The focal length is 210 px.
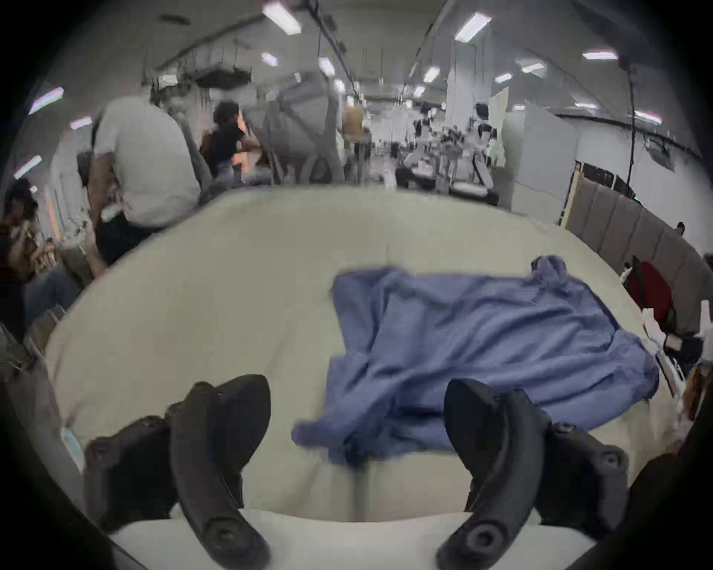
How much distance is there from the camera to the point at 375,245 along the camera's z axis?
451 mm

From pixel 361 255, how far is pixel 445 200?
2.199 feet

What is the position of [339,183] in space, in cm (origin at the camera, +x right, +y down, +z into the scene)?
(-9.3, -55.8, 106.6)

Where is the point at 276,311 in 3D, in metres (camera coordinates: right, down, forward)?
(-0.115, 0.037, 0.286)

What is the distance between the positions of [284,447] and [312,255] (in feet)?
1.11

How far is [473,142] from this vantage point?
1982mm

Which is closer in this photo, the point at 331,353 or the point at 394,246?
the point at 331,353

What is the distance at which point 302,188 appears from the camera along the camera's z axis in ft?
3.03

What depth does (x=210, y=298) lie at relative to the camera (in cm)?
30.0

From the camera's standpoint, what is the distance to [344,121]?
4.602ft

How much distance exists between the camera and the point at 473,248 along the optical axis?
47.6 cm

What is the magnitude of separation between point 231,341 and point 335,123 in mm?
959

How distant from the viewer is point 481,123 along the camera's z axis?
1.85m

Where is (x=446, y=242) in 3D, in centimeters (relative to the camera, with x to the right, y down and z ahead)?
(22.3, -10.7, 48.9)

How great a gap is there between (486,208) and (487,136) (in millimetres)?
2074

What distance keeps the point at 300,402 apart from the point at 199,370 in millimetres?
136

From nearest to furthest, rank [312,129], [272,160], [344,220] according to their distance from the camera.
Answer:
1. [344,220]
2. [312,129]
3. [272,160]

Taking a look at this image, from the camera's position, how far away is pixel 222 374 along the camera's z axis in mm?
200

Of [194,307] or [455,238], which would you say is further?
[455,238]

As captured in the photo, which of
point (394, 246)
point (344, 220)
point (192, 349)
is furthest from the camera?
point (344, 220)

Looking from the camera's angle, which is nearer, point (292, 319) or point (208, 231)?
point (292, 319)

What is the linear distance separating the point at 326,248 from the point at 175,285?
1.087 feet

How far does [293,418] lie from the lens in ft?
0.56
